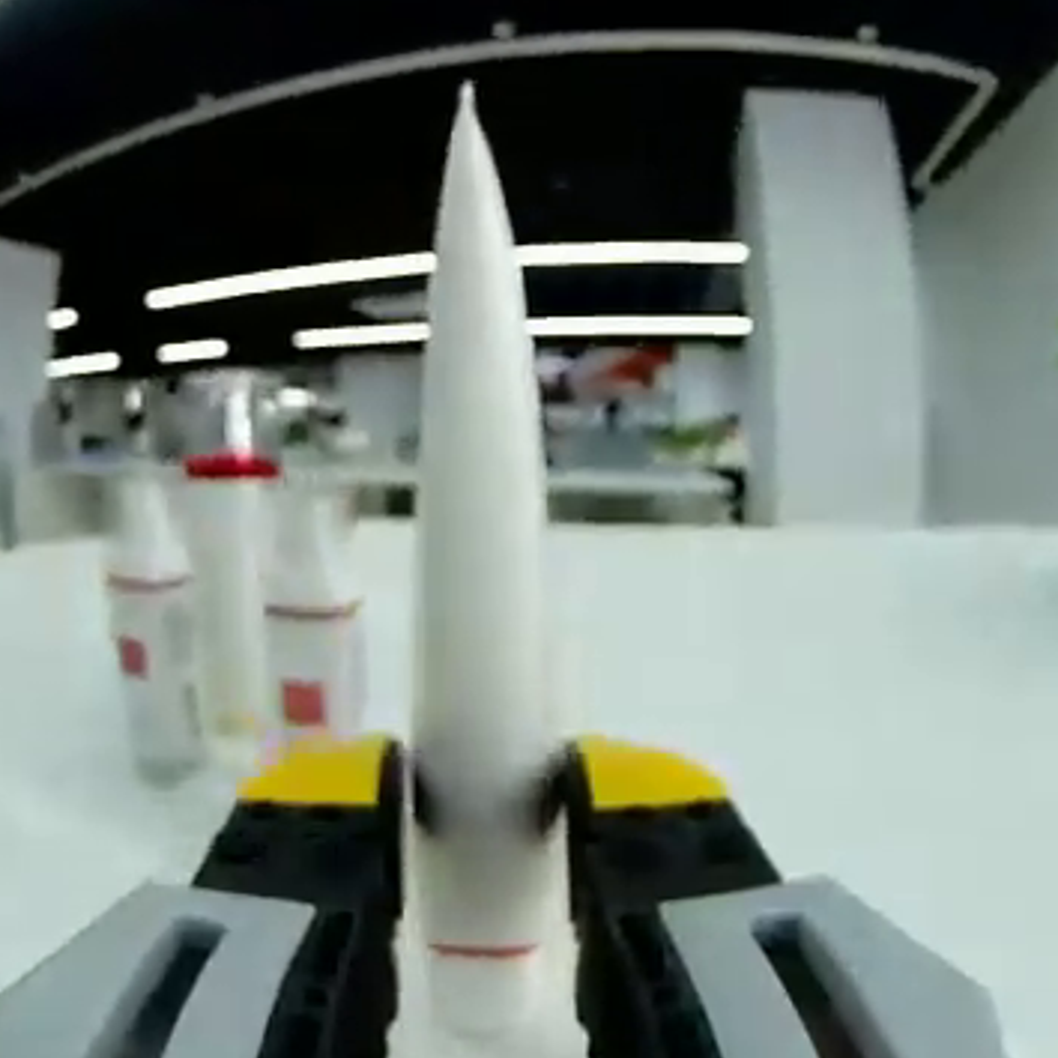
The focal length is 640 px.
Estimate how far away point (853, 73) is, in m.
2.296
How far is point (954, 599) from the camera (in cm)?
45.7
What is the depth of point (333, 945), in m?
0.056
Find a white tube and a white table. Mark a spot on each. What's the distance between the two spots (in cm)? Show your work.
White tube: at (473, 497), depth: about 9.0 cm
White table: at (978, 736), depth: about 21.5 cm
Offset across the image: about 26.5 cm
Depth offset = 21.5 - 9.0 = 12.5 cm
Total distance = sqrt(offset across the image^2 + depth offset^2) = sqrt(26.5^2 + 12.5^2) = 29.3 cm
